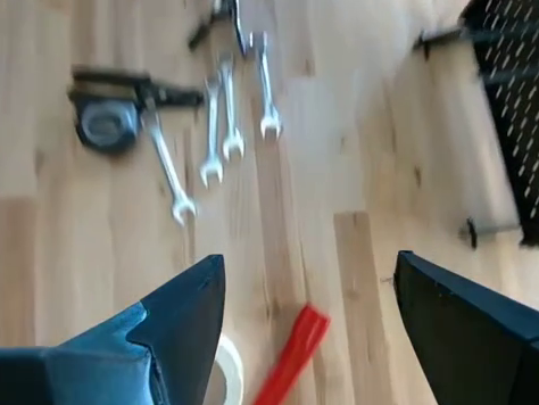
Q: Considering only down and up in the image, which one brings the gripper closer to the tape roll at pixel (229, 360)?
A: down
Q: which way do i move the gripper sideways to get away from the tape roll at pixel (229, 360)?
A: right
